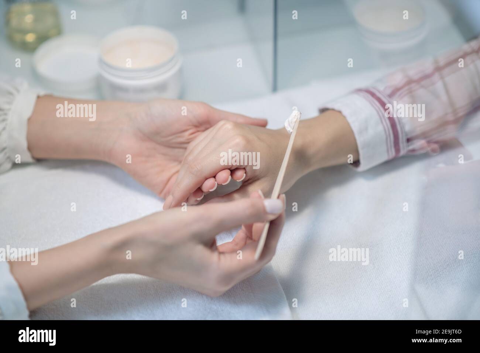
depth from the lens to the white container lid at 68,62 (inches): 38
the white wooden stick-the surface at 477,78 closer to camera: white wooden stick
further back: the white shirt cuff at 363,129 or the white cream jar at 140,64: white cream jar
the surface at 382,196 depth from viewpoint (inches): 29
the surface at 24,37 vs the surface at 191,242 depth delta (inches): 16
